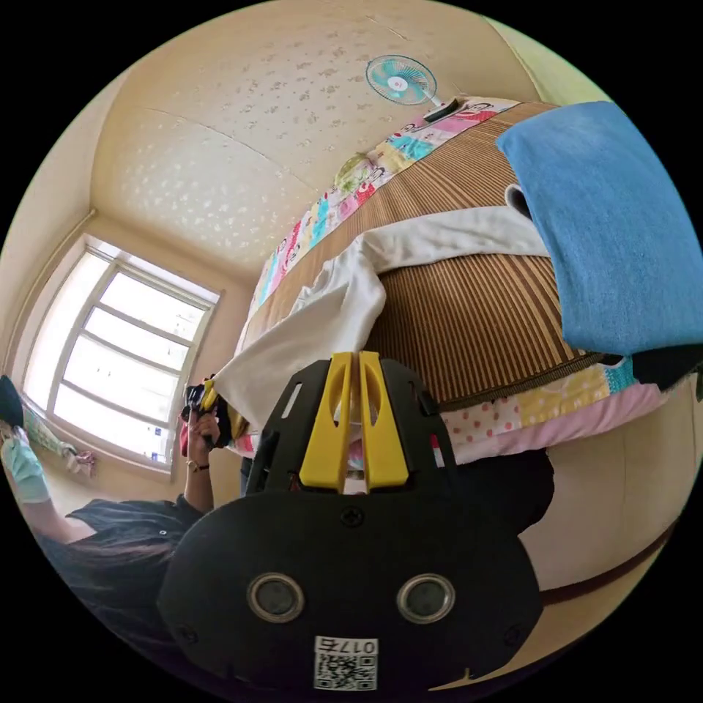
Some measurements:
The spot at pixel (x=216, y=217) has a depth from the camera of 1.4 m.
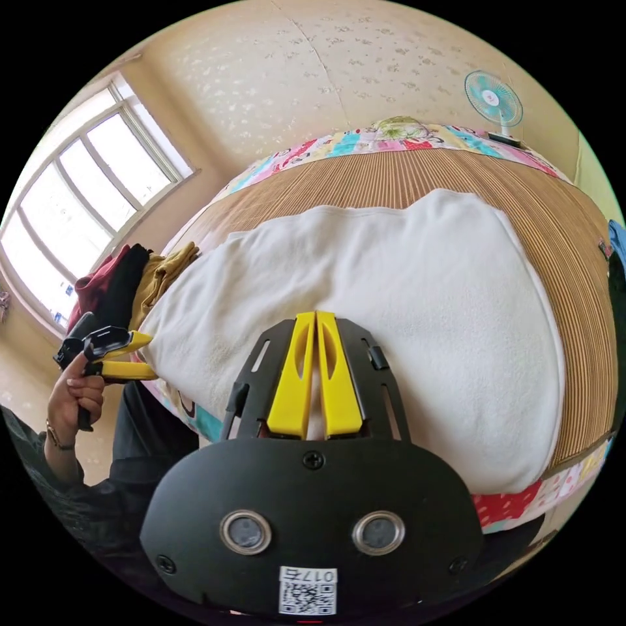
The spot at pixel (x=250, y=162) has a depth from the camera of 1.4 m.
